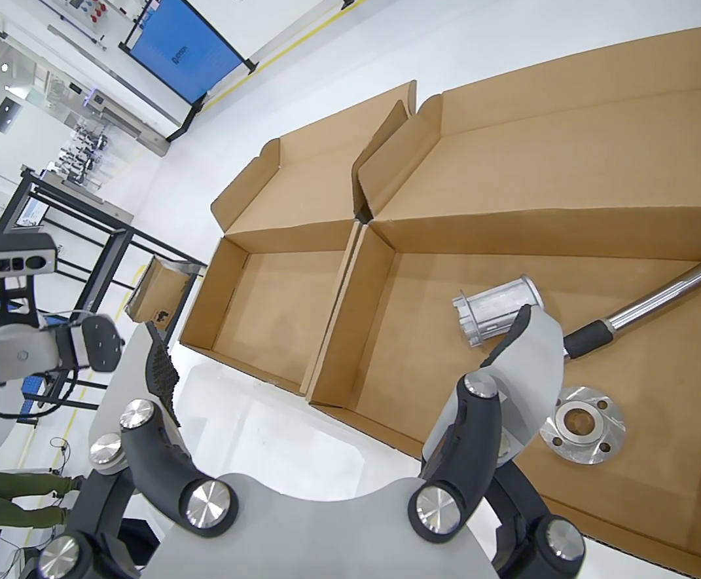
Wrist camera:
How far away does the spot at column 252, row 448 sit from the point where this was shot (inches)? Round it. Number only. 17
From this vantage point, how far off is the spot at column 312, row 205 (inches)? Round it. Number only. 18
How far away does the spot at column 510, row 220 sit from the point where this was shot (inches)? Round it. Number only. 11
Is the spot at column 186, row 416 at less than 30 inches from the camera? yes
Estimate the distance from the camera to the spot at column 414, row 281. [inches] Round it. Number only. 15
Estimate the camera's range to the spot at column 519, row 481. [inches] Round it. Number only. 3
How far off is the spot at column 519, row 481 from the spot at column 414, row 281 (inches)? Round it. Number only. 12
